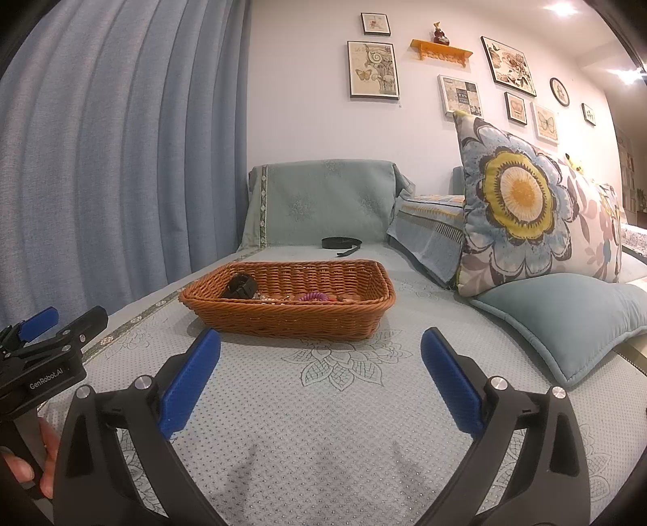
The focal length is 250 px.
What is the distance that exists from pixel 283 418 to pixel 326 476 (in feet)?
0.22

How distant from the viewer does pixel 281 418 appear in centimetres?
17.9

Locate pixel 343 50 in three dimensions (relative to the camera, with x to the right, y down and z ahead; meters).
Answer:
(0.138, -1.362, 1.164)

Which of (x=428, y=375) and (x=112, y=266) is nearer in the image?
(x=428, y=375)

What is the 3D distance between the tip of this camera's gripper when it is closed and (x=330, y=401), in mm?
113

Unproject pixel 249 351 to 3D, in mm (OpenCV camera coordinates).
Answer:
(-90, 108, 284)

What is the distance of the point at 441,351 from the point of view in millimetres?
88

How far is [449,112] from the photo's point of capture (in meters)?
1.20

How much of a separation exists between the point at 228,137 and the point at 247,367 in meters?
1.23

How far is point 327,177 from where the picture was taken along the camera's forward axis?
1.23m

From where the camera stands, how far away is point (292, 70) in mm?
1223

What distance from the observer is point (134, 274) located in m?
0.60

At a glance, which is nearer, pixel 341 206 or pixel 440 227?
pixel 440 227

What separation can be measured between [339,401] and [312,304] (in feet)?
0.36

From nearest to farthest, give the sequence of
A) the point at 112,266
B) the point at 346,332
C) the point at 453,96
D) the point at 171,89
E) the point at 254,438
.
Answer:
1. the point at 254,438
2. the point at 346,332
3. the point at 112,266
4. the point at 171,89
5. the point at 453,96

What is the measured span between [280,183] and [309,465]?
4.160 ft

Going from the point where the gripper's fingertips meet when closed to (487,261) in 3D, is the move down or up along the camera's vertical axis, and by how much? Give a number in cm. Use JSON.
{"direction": "up", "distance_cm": 3.8}

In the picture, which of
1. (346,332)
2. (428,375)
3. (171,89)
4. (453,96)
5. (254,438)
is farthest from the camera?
(453,96)

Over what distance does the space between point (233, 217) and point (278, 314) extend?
111.8cm

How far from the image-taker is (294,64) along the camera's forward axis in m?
1.21

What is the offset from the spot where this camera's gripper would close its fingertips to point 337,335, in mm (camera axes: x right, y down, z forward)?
(18, 54, 172)

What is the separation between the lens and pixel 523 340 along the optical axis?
0.27m

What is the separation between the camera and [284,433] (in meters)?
0.16

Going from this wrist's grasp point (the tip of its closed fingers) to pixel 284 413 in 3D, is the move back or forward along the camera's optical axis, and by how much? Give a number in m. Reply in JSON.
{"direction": "forward", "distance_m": 0.056}

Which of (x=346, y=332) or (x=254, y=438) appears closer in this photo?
(x=254, y=438)

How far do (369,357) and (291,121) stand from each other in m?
1.43

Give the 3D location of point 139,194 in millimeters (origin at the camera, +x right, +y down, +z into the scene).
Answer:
(-552, -206, 582)
